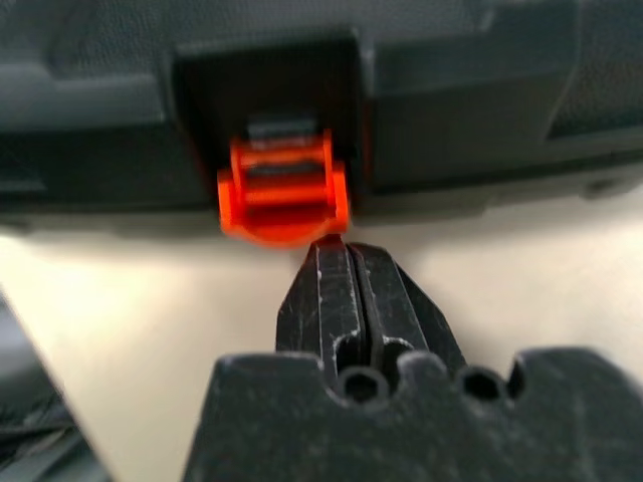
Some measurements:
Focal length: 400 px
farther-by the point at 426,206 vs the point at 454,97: 3cm
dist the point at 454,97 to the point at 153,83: 5cm
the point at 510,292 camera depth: 11cm
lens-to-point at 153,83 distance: 7cm
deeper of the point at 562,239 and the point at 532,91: the point at 562,239
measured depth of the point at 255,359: 6cm
